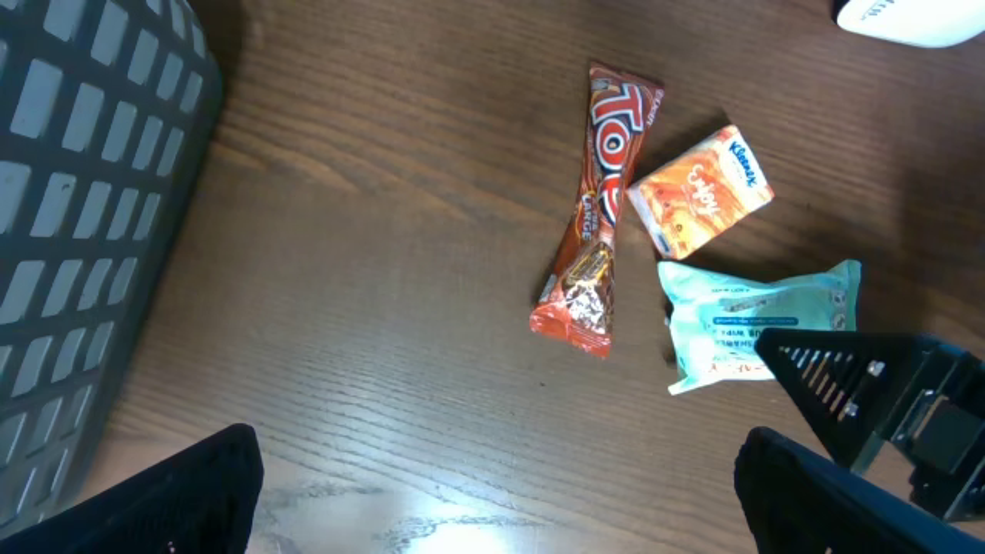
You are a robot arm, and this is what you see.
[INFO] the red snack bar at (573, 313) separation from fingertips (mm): 211
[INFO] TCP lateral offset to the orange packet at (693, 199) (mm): right 117
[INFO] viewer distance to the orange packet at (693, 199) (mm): 297
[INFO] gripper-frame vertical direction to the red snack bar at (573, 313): down
